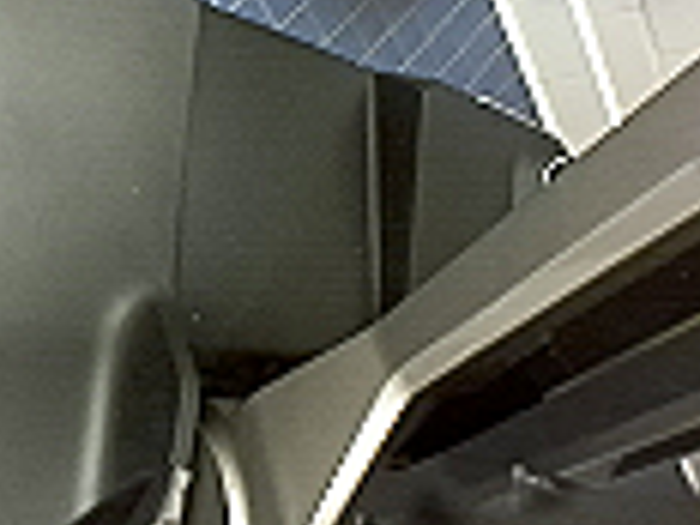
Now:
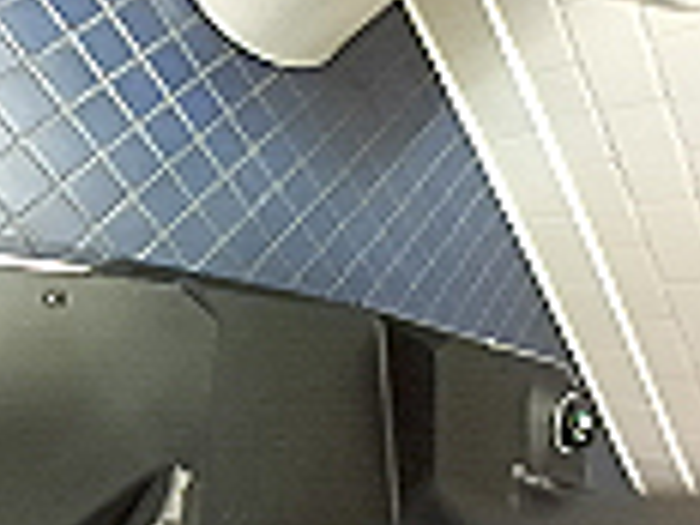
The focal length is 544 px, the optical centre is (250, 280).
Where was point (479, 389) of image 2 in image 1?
[464, 140]
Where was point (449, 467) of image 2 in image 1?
[428, 204]
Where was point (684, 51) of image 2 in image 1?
out of view
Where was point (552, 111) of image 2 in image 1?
out of view
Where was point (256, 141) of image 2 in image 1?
out of view
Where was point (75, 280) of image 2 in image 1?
out of view
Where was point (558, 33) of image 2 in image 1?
out of view
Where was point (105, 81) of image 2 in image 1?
out of view
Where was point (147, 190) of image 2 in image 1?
out of view
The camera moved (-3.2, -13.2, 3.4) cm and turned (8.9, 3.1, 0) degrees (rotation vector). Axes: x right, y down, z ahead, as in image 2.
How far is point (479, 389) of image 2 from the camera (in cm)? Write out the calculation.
Same point in image 1: (464, 140)
Lens distortion: small
Corrected for the turn = (464, 140) rotated by (-8.9, -3.1, 0) degrees = (425, 229)
Shift in y = 229 − 389 = -160 px
Pixels from centre = 229 − 280 = -51 px
Depth = (focal length × move down − pixels from centre × move ahead) ÷ shift = (544 × (-13.2) − (-51) × 3.4) ÷ (-160) = (-7180.8 − (-173.4)) ÷ (-160) = -7007.4 ÷ (-160) = 43.8 cm
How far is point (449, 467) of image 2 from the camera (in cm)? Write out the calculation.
Same point in image 1: (428, 204)
Lens distortion: small
Corrected for the turn = (428, 204) rotated by (-8.9, -3.1, 0) degrees = (394, 290)
Shift in y = 290 − 467 = -177 px
Pixels from centre = 290 − 280 = 10 px
Depth = (focal length × move down − pixels from centre × move ahead) ÷ shift = (544 × (-13.2) − 10 × 3.4) ÷ (-177) = (-7180.8 − 34) ÷ (-177) = -7214.8 ÷ (-177) = 40.8 cm
